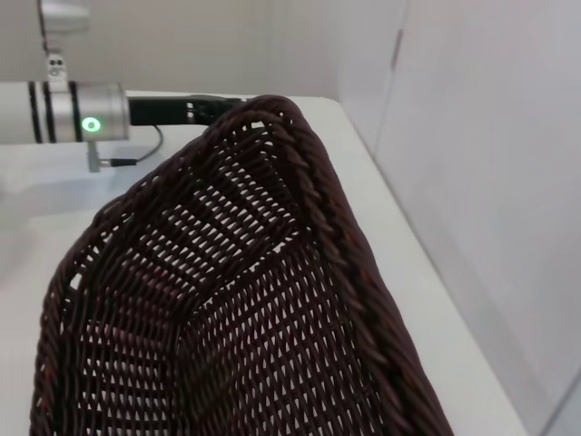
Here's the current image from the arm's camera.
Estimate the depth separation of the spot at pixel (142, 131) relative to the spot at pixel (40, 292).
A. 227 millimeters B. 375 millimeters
A. 227 millimeters

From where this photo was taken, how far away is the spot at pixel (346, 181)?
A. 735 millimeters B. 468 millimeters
A. 735 millimeters

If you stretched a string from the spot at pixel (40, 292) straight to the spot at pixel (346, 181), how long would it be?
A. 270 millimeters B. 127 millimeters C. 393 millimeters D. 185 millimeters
C. 393 millimeters

